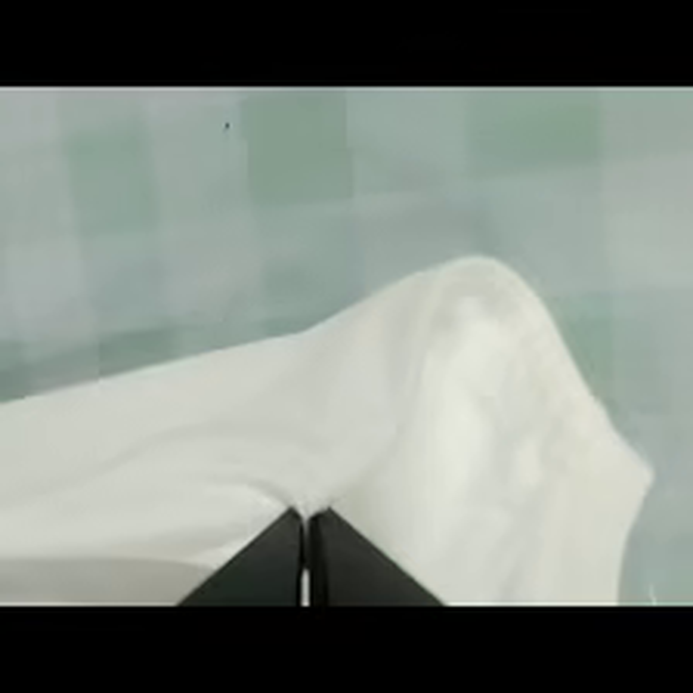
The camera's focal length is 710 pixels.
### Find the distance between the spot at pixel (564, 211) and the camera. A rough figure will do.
24 centimeters.

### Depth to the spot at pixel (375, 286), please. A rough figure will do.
26 centimeters.

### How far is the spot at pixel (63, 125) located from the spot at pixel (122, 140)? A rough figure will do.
3 centimeters.

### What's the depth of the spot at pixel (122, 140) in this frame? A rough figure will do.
29 centimeters.

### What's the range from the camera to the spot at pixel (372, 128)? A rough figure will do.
26 centimeters.

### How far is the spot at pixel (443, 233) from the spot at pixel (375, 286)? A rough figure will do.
3 centimeters.

